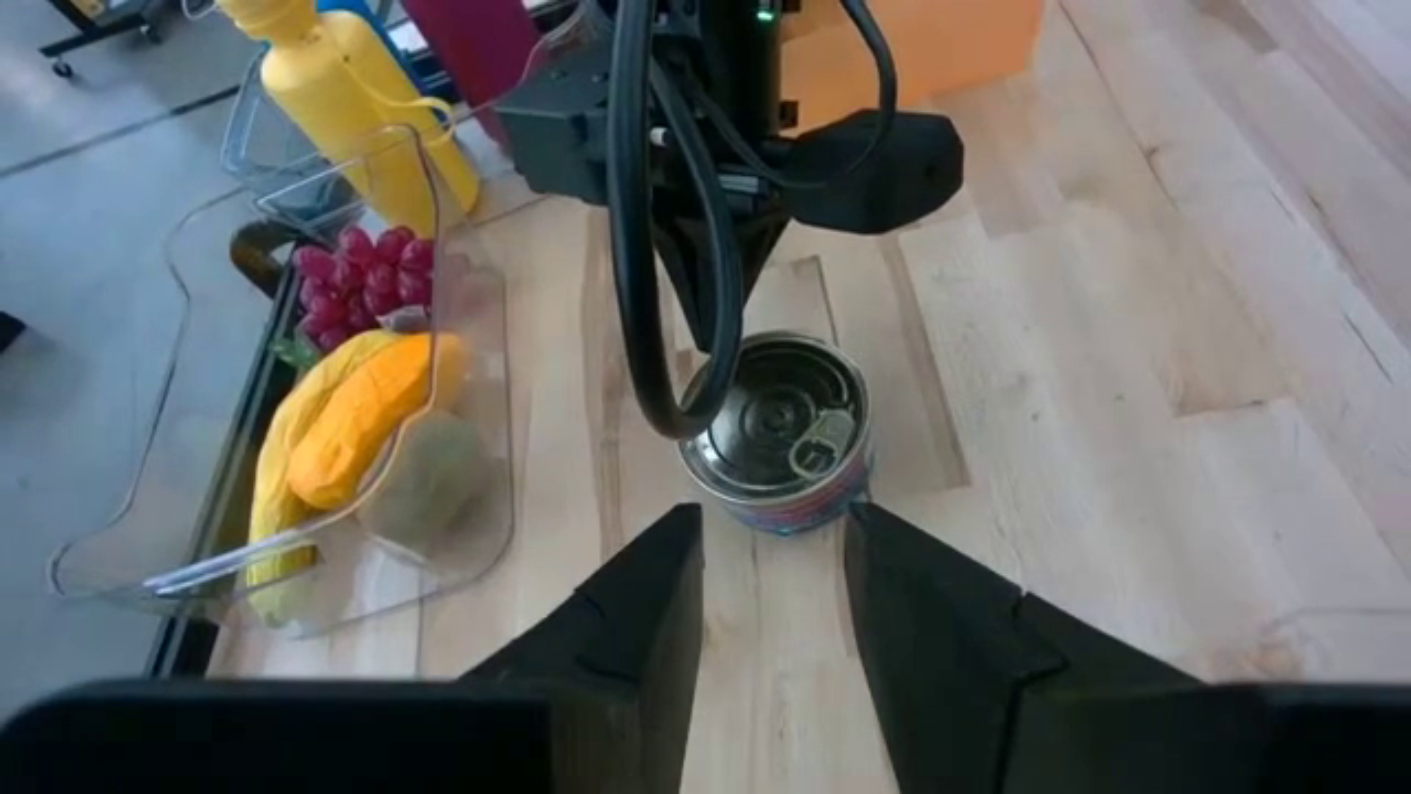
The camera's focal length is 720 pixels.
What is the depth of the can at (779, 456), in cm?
29.4
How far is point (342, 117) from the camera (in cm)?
42.3
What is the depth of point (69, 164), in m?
3.12
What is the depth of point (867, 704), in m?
0.28
